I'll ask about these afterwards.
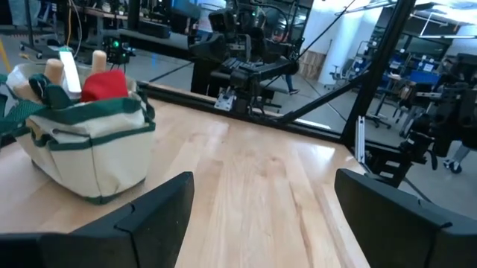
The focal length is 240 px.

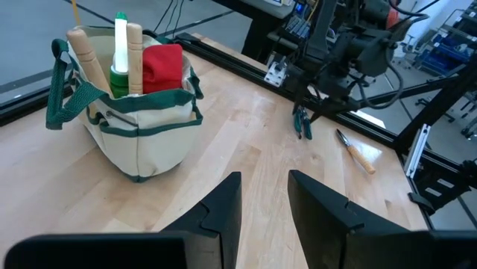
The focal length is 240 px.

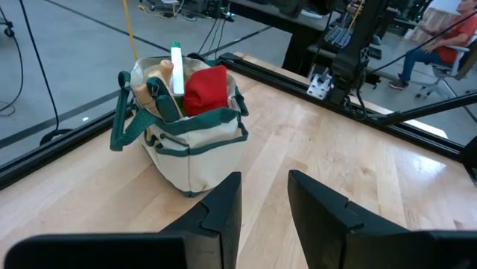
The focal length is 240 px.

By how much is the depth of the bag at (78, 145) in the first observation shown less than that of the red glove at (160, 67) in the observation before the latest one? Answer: 1.7 inches
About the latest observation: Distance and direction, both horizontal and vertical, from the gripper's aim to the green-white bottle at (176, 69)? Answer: 3.8 inches to the left and 1.2 inches up
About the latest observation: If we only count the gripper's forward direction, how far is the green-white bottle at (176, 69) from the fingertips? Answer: 9.4 inches
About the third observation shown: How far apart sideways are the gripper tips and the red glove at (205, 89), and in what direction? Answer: 2.3 inches to the left
